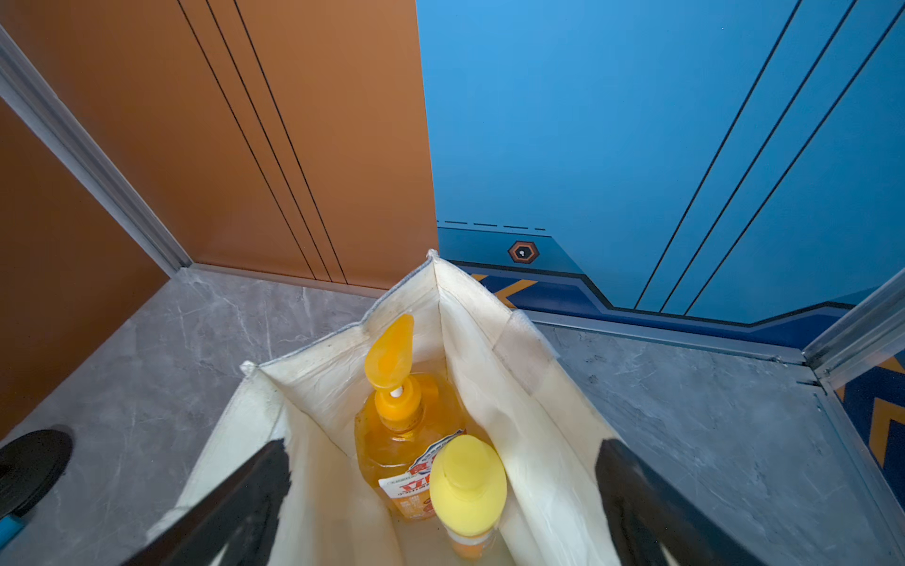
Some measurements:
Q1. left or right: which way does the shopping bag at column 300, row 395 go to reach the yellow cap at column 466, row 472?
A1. right

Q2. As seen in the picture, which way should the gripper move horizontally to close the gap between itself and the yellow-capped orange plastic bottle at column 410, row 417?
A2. left

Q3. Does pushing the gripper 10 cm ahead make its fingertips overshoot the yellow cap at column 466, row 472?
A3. yes

